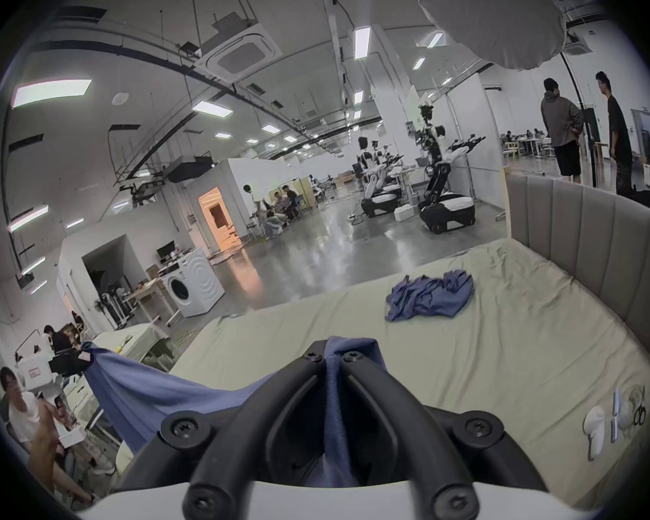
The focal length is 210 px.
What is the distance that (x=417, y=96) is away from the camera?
238.9 centimetres

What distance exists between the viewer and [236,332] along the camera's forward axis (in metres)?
1.036

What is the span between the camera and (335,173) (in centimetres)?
729.3

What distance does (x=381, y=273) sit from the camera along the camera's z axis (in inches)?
78.95

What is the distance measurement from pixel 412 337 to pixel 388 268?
1477 millimetres

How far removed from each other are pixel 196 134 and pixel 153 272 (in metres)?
5.183

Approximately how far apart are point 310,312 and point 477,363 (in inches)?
29.54

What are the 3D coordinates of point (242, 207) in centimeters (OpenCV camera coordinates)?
(-293.4, -183.9, 685.2)

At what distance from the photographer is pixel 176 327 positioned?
8.247ft

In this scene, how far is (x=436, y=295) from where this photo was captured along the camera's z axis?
0.687 m

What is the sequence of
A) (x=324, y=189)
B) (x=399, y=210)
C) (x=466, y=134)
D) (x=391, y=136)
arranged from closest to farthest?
(x=466, y=134) < (x=399, y=210) < (x=391, y=136) < (x=324, y=189)

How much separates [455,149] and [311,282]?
2383 millimetres

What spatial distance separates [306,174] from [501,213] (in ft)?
21.886

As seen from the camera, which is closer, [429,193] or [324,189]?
[429,193]

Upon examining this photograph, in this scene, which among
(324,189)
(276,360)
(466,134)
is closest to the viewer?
(276,360)

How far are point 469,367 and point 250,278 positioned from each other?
3407 mm

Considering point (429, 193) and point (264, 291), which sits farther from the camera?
point (264, 291)

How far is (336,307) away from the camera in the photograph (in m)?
0.952

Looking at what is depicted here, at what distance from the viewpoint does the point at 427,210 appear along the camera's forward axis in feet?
7.357

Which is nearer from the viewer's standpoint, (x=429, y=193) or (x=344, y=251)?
(x=429, y=193)

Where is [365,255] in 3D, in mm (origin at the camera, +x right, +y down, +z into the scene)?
(501, -50, 2547)

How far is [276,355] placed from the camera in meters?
0.775

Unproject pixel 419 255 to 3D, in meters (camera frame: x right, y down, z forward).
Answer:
(0.988, -0.049, 2.043)
